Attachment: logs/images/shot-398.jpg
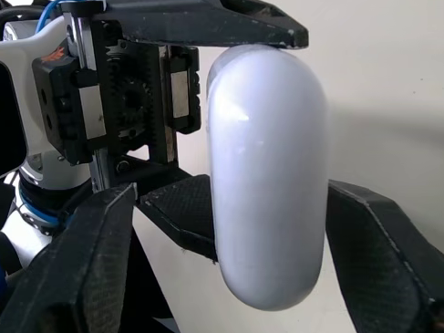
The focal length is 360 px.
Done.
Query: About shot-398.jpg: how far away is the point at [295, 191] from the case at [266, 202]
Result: ~0.006 metres
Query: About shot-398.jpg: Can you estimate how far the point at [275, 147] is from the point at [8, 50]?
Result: ~0.118 metres
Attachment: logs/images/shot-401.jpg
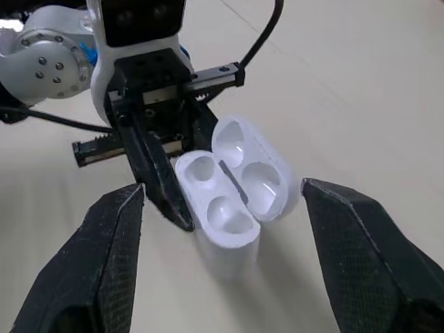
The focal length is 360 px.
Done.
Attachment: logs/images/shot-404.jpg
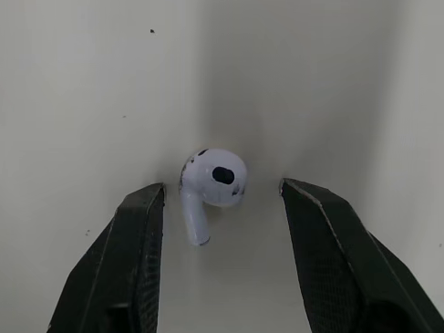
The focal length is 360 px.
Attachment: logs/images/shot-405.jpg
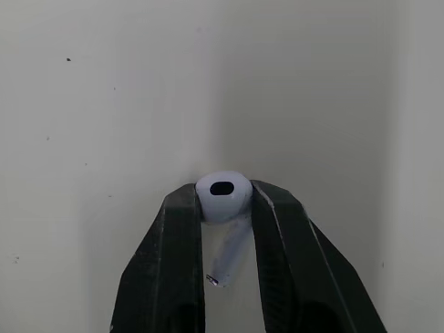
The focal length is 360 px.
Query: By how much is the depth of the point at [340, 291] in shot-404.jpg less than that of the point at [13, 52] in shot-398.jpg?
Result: 0.061 metres
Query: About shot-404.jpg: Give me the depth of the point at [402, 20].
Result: ~0.090 metres
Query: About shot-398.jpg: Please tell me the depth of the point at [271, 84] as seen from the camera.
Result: ~0.063 metres
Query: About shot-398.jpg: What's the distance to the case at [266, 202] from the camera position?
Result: ~0.066 metres
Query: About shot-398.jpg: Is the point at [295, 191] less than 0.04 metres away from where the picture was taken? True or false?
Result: false
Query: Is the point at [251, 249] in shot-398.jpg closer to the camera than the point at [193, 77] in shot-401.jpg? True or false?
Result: true
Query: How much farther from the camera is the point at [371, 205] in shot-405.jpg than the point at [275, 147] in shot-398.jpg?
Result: 0.046 metres
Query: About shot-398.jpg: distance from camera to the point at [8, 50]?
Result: ~0.127 metres
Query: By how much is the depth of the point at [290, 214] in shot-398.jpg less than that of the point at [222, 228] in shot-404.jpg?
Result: 0.037 metres
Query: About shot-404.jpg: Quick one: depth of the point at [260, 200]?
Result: ~0.102 metres
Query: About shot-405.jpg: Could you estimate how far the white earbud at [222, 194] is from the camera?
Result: ~0.091 metres
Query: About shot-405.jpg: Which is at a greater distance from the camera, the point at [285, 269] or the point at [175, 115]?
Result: the point at [175, 115]
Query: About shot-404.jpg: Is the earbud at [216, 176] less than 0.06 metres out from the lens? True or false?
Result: false
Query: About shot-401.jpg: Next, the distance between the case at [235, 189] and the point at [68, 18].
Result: ~0.194 metres
